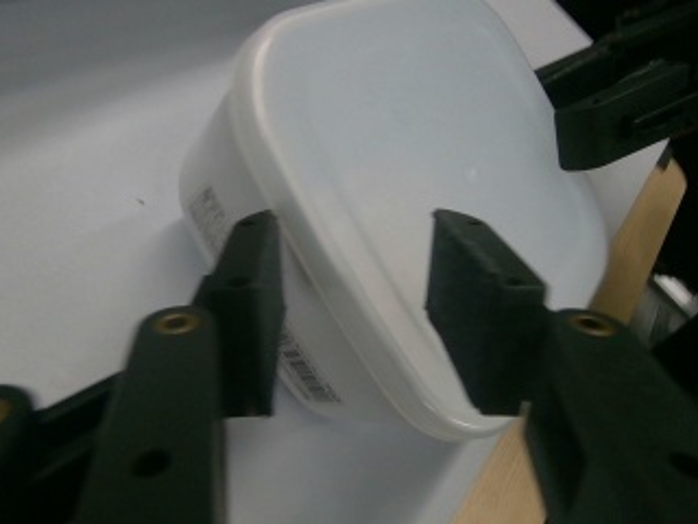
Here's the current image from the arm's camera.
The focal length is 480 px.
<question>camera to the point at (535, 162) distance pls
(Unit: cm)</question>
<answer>17.2</answer>
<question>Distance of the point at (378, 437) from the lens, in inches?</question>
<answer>6.6</answer>
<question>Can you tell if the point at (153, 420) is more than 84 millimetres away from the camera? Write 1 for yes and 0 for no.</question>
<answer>0</answer>
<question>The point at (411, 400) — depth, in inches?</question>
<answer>4.3</answer>
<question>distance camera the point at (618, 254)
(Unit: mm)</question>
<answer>306</answer>
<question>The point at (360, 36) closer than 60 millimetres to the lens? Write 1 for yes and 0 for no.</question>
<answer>0</answer>
